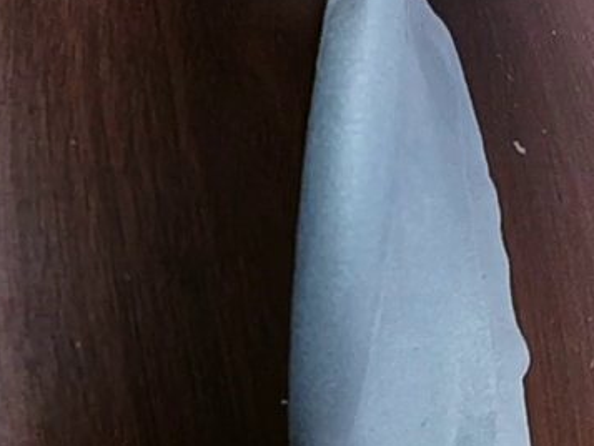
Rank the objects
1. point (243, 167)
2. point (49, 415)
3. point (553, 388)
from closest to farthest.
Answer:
point (49, 415) → point (243, 167) → point (553, 388)

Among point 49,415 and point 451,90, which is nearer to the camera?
point 49,415

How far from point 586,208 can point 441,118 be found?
61 millimetres

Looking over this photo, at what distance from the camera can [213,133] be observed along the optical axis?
11.2 centimetres

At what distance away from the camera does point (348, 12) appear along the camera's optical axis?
100 mm

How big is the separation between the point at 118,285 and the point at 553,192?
122mm

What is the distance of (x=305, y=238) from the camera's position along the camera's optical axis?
97 mm

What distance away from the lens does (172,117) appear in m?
0.110

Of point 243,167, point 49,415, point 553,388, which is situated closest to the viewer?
point 49,415

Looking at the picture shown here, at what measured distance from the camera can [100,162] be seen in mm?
101

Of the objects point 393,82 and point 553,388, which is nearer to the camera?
point 393,82

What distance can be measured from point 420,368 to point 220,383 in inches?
1.67

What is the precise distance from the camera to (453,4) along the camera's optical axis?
0.157m

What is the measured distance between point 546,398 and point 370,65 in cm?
9.6

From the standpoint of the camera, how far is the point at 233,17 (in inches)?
4.80

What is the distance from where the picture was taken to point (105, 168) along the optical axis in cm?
10.1

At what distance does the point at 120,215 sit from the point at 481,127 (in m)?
0.098

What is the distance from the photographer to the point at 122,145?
0.340 feet

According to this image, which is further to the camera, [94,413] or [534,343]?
[534,343]

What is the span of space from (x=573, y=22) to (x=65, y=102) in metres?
0.180

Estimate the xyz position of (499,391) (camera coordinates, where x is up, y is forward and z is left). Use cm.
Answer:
(-4.0, 12.4, -4.8)

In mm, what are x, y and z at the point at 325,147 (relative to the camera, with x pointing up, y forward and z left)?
(13, 96, -5)

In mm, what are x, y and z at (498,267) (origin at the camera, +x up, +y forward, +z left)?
(-11, 134, -50)
